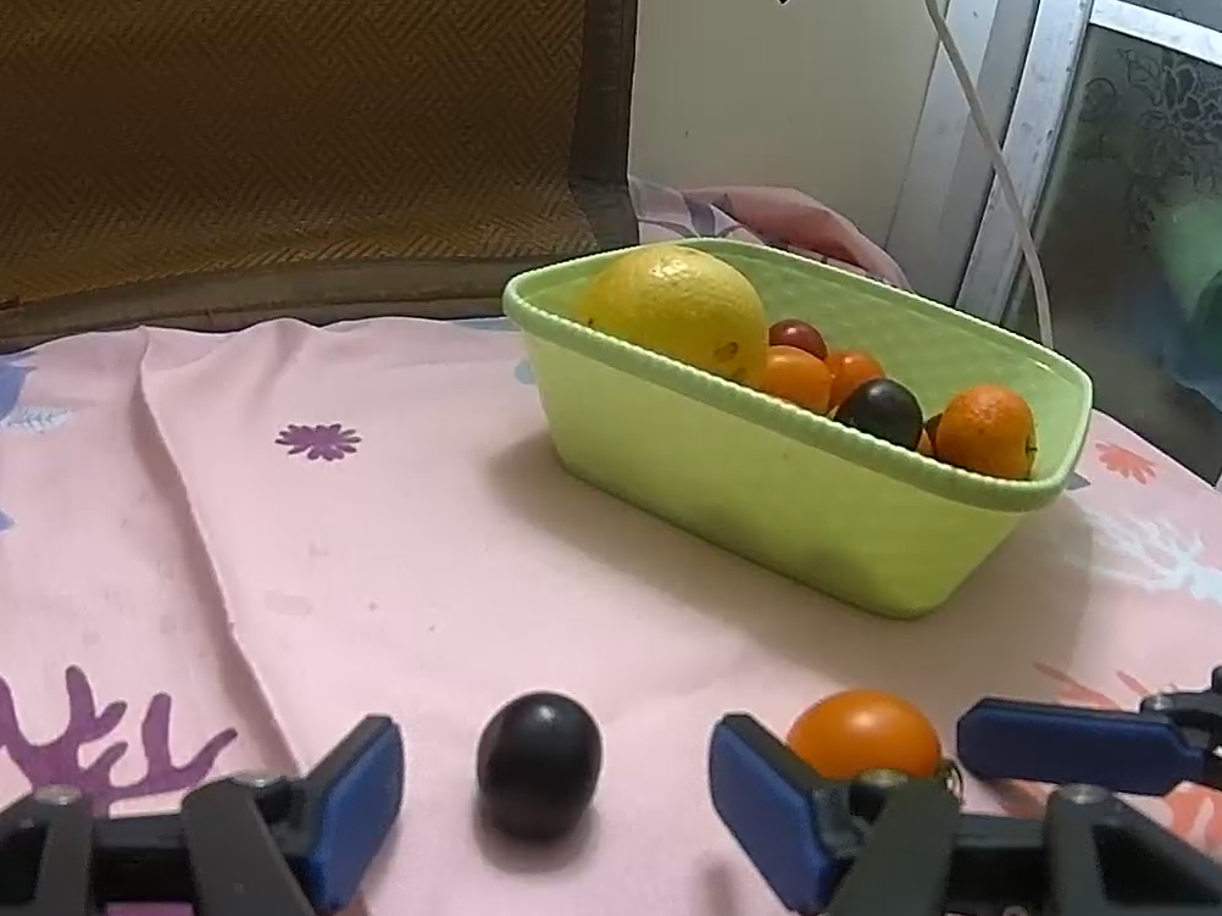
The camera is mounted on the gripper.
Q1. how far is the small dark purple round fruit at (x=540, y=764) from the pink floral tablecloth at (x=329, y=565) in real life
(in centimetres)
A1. 9 cm

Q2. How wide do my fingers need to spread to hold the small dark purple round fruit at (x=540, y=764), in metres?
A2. 0.02 m

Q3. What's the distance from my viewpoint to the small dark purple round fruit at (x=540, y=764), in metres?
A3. 0.15 m

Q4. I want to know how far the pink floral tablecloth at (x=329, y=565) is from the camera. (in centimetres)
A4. 22 cm

